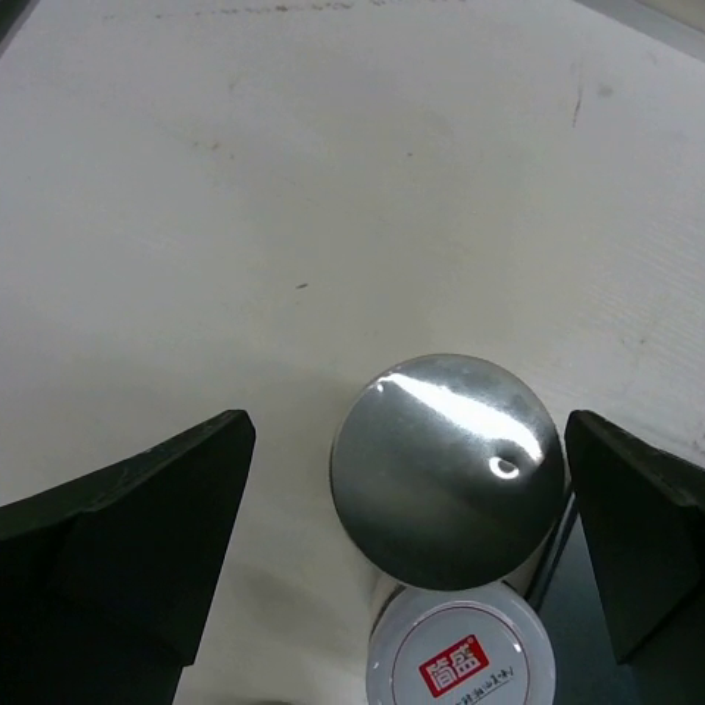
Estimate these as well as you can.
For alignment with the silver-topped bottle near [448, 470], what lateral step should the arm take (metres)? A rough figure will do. Right by 0.01 m
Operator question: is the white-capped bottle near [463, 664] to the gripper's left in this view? No
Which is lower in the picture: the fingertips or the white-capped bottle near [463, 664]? The white-capped bottle near [463, 664]
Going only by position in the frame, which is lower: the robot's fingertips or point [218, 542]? Point [218, 542]
